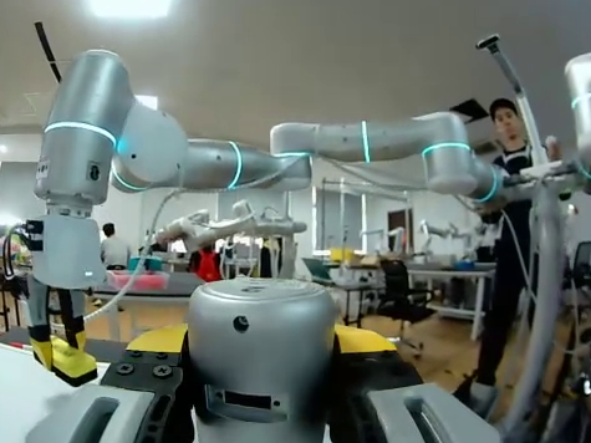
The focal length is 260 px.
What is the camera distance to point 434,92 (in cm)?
242.5

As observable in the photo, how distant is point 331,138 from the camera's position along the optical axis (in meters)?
0.599

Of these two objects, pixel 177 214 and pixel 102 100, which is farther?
pixel 177 214

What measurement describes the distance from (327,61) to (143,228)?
3.816 meters

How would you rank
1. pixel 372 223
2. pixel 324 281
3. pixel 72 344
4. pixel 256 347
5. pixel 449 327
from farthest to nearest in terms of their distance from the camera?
1. pixel 372 223
2. pixel 449 327
3. pixel 324 281
4. pixel 72 344
5. pixel 256 347

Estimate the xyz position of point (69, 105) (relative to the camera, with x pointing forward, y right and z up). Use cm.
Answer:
(18.9, -24.7, 13.0)

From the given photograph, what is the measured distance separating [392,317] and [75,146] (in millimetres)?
2483

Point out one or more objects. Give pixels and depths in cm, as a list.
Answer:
- probe [260,368]: 6.8 cm

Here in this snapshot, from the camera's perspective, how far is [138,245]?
3897mm

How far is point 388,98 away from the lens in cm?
267.6

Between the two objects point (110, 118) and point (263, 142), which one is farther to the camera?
point (263, 142)

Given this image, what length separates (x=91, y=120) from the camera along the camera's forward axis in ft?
0.682

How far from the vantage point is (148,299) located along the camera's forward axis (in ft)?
3.774

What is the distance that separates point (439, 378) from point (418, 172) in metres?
3.976

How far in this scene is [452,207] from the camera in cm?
428.9

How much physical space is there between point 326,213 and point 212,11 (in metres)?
4.149

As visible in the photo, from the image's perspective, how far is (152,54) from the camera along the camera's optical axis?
1.748 m

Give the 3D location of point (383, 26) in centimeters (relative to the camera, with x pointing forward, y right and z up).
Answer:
(158.7, 75.5, 152.4)
